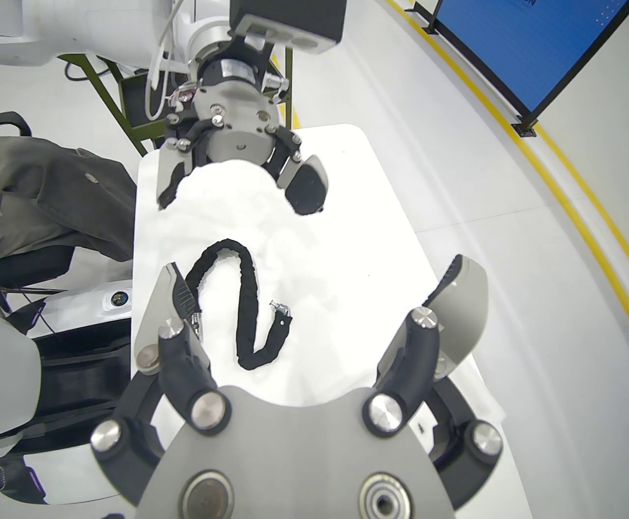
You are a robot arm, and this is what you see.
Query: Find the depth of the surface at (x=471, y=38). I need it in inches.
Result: 71.8
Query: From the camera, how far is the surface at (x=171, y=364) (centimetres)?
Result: 7.3
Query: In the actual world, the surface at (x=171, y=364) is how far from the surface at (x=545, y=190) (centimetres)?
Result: 220.3
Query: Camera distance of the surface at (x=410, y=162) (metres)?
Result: 1.443
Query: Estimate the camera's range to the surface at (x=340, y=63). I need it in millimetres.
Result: 1843
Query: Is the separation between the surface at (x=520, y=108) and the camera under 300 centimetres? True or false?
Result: True
